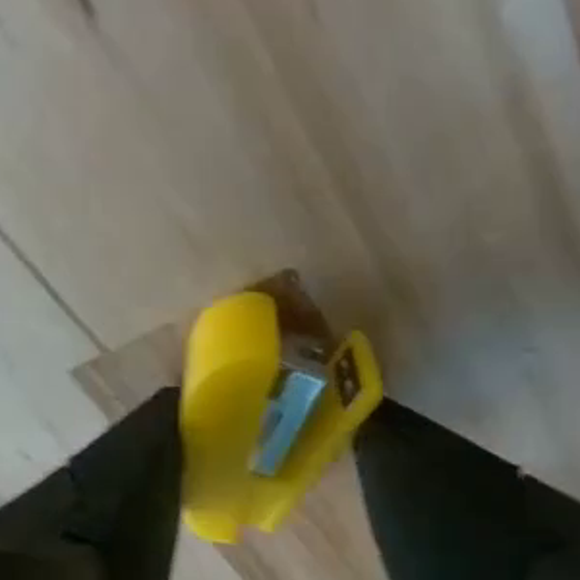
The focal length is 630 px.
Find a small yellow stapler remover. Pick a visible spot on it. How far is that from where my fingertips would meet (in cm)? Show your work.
Where the fingertips would meet: at (274, 431), depth ≈ 11.0 cm
Small yellow stapler remover: at (283, 391), depth ≈ 8.2 cm
Forward = object depth − fingertip depth = 8.2 − 11.0 = -2.8 cm
Right of the fingertips ≈ -0.1 cm
Down from the fingertips ≈ -1.0 cm
Total distance = √(forward² + right² + down²) = √((-2.8)² + (-0.1)² + (-1.0)²) = 3.0 cm
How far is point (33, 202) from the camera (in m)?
0.088
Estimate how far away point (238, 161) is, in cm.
8.3
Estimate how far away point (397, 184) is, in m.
0.083
